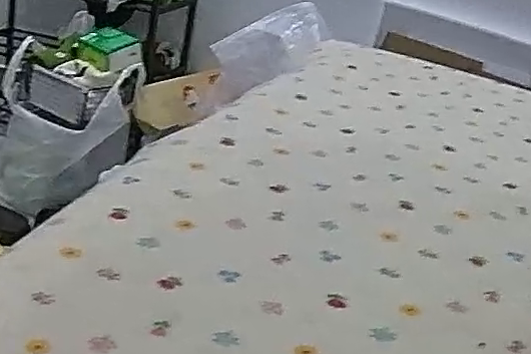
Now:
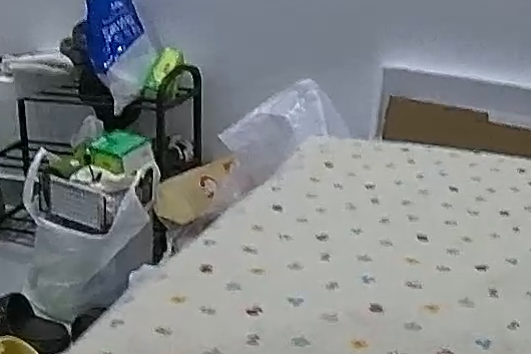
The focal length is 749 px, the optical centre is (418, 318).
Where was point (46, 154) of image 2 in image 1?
[32, 44]
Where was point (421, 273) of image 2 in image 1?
[449, 180]
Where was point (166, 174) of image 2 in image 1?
[150, 79]
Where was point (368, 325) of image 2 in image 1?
[397, 220]
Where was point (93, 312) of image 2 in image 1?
[57, 208]
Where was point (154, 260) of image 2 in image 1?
[126, 163]
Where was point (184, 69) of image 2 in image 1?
out of view
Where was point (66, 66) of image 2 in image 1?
out of view
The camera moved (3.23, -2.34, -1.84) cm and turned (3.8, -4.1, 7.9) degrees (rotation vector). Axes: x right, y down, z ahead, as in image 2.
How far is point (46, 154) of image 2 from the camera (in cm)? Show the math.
Same point in image 1: (32, 44)
Lens distortion: too large to triangulate
Depth by eye ~ 158.2 cm
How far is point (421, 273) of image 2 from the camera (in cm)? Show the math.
Same point in image 1: (449, 180)
Lens distortion: small
Without the rotation = (449, 180) rotated by (-3.8, 4.1, -7.9) degrees = (486, 224)
Shift in x = 486 - 421 = 65 px
Pixels from centre = 486 - 418 = 68 px
Depth = (focal length * move right - pixels from centre * move ahead) / shift = (749 * 3.23 - 68 * (-1.84)) / 65 = (2419.27 - (-125.12)) / 65 = 2544.39 / 65 = 39.1 cm
